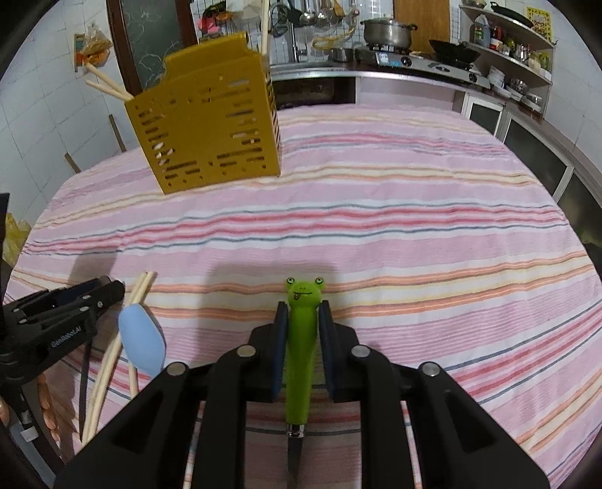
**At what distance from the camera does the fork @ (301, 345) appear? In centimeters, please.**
10.3 cm, roughly.

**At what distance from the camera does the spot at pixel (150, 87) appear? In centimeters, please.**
106.4 cm, roughly.

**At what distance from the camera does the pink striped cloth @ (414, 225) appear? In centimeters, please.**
17.3 cm, roughly.

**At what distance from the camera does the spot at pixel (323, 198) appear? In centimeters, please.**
20.2 cm, roughly.

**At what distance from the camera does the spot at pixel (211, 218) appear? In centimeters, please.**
20.1 cm, roughly.

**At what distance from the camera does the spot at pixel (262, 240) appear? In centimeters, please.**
17.9 cm, roughly.

